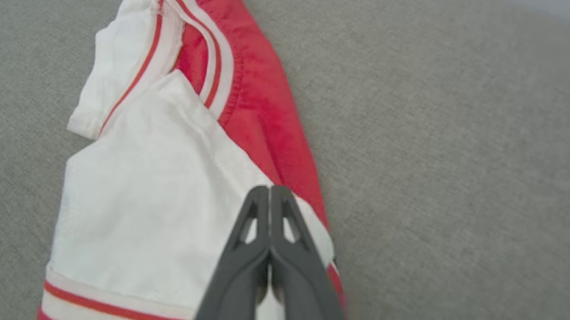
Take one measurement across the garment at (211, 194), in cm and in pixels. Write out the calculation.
Real span ≈ 12.4 cm
Edges: (55, 229), (315, 171)
Apparent span = sqrt((315 - 55)^2 + (229 - 171)^2) = 266 px
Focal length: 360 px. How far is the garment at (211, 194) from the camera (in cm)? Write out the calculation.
Depth = focal length * real span / apparent span = 360 * 12.4 / 266 = 16.8 cm
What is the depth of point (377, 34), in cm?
24.4
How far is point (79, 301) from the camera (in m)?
0.146
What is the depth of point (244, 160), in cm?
16.7
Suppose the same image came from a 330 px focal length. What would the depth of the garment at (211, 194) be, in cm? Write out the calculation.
Depth = focal length * real span / apparent span = 330 * 12.4 / 266 = 15.4 cm
